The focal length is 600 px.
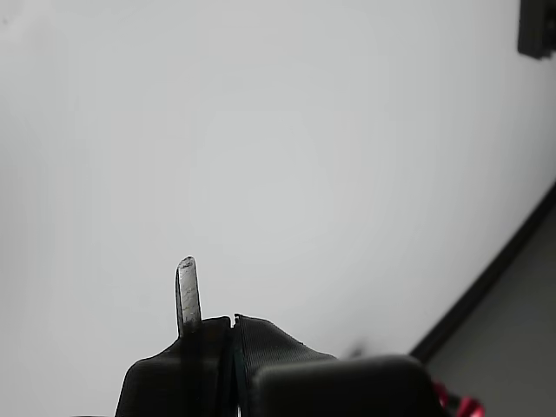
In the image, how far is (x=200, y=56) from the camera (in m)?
0.194

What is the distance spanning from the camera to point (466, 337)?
69.7 centimetres

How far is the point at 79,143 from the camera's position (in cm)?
17.4

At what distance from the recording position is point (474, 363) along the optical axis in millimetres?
675

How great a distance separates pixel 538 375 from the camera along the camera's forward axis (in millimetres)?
645

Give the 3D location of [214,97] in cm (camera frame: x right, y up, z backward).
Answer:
(-2.6, 4.5, -21.0)

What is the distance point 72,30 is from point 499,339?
0.661 metres

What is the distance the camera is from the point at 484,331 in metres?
0.700

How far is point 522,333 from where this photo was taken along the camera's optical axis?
69.0 centimetres

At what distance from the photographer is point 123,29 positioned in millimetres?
163

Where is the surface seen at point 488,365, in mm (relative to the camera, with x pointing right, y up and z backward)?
(243, -174, -671)

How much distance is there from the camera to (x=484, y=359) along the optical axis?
67.7cm

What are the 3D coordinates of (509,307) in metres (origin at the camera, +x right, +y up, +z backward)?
(0.284, -0.110, -0.714)
